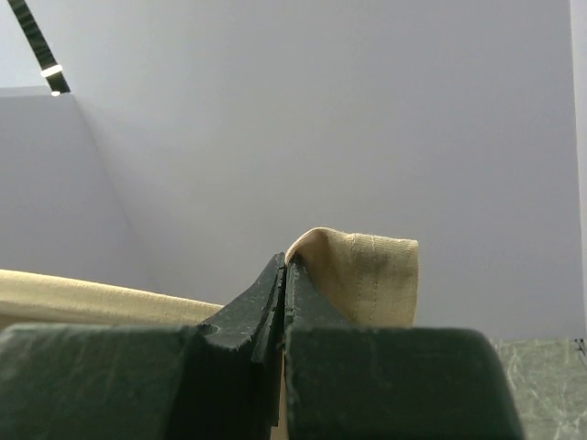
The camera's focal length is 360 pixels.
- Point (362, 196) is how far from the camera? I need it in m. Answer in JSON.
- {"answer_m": 0.880}
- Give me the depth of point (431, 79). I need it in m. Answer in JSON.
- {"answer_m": 0.744}
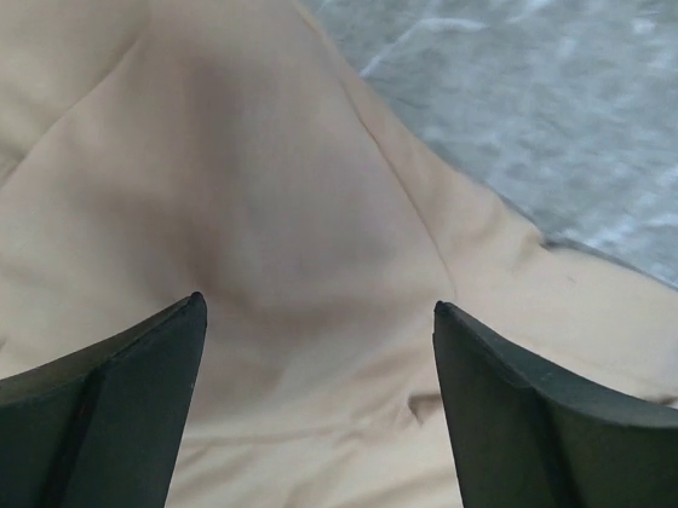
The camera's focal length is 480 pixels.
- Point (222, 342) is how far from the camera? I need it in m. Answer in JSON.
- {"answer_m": 0.215}
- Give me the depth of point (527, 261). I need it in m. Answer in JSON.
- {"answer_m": 0.270}
